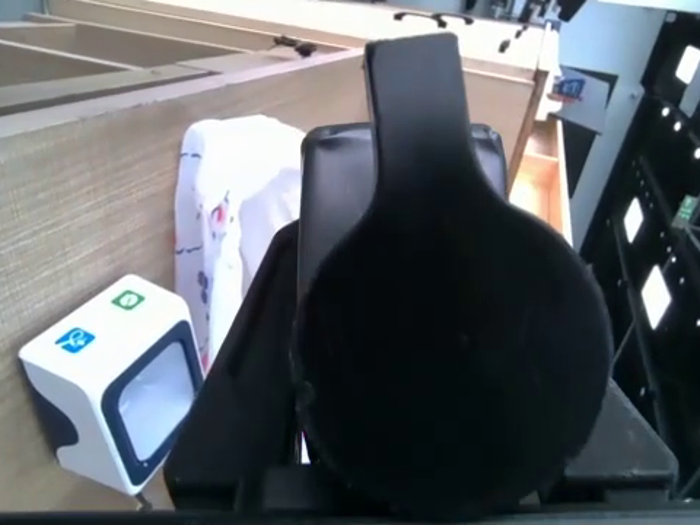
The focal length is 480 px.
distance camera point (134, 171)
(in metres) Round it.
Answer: Approximately 0.33 metres.
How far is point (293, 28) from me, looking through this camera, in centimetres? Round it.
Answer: Approximately 77 centimetres.
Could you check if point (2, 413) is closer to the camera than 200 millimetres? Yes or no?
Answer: No.
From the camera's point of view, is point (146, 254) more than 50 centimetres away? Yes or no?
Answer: No.
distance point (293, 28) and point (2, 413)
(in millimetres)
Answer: Approximately 697 millimetres.
